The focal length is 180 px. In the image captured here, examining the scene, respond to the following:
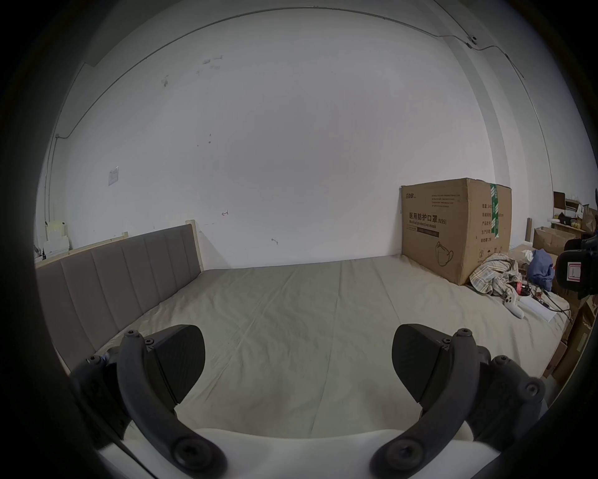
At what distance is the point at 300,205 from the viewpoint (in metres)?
1.138

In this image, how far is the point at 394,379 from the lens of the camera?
10.94 inches

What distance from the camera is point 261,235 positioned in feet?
3.872

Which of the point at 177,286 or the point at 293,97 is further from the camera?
the point at 293,97

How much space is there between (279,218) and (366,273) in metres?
0.646

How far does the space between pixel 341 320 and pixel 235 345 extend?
1.144ft

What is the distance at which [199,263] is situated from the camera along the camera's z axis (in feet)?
3.828

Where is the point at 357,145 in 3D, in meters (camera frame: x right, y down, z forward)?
(0.390, -0.644, 1.050)

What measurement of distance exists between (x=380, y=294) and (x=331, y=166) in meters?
0.830

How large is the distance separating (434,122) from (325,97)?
0.945 meters

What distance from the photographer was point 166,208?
3.734 feet

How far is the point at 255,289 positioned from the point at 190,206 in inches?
32.70

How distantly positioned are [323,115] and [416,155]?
0.753 meters

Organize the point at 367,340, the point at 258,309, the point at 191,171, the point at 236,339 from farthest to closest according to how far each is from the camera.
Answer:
the point at 191,171 → the point at 258,309 → the point at 236,339 → the point at 367,340

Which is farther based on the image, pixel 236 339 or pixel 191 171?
pixel 191 171

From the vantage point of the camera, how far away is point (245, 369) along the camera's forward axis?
0.355 meters

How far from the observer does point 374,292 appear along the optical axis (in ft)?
2.284

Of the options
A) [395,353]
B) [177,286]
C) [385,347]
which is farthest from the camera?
[177,286]

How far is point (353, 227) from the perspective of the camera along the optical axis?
1164 mm

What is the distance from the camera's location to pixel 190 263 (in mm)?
1036

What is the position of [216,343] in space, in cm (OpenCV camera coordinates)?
(-25.8, 32.1, 44.6)

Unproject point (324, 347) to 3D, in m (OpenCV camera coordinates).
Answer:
(0.069, 0.298, 0.430)

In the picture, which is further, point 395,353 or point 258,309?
point 258,309
